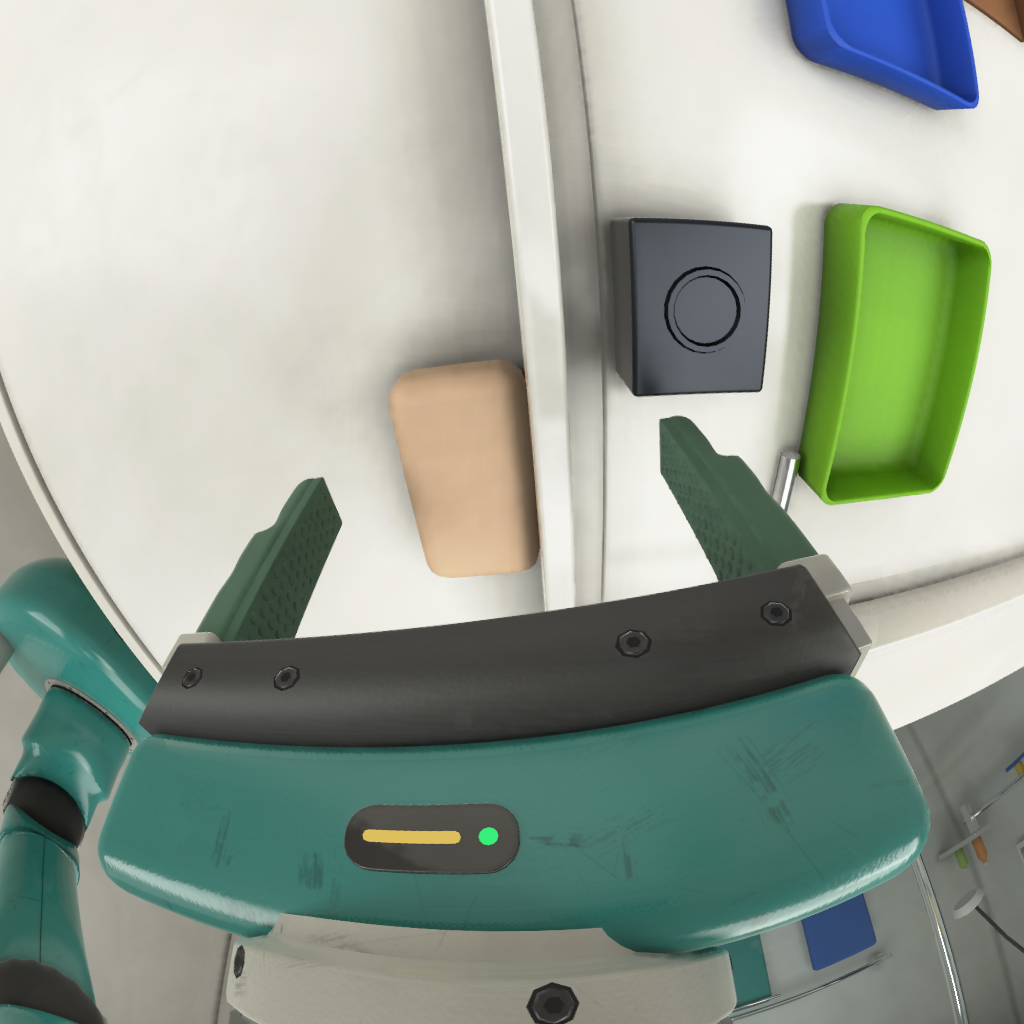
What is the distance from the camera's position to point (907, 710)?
0.375 meters

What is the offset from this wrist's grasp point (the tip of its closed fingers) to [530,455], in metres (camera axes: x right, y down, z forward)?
(0.014, -0.008, 0.021)

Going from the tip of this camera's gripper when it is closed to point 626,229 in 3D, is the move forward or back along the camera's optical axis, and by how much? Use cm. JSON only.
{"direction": "back", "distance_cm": 2.7}

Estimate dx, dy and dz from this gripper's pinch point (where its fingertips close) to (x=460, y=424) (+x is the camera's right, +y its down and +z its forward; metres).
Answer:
(-0.010, -0.017, 0.007)

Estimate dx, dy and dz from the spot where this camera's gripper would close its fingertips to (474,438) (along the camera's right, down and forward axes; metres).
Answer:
(-0.006, -0.013, 0.010)

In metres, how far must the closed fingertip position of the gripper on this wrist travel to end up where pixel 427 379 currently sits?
0.039

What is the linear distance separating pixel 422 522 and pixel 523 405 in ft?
0.199

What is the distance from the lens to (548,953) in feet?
0.091

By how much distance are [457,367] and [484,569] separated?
0.271 ft

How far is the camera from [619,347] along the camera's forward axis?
0.162 meters

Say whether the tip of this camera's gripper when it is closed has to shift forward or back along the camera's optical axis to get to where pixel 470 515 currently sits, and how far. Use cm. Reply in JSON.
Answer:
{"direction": "forward", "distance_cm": 2.8}

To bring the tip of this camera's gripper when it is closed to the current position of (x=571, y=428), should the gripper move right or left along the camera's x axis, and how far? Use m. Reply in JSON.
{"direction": "right", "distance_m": 0.031}

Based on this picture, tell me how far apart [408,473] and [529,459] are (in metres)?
0.045

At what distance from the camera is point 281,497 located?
20.6cm

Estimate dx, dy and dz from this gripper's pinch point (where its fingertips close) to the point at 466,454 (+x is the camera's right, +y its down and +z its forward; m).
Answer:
(-0.009, -0.007, 0.013)

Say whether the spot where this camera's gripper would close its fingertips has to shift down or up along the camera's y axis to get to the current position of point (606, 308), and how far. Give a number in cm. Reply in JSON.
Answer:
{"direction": "up", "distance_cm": 6.2}

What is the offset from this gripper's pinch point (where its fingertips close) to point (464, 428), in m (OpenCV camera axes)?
(-0.009, -0.016, 0.008)

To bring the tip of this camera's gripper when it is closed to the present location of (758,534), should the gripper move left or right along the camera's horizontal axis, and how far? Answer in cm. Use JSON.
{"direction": "right", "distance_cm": 5.8}

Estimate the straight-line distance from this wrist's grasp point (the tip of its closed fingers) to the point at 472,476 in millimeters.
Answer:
19

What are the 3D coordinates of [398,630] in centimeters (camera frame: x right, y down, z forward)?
(-1.7, 1.8, 6.8)
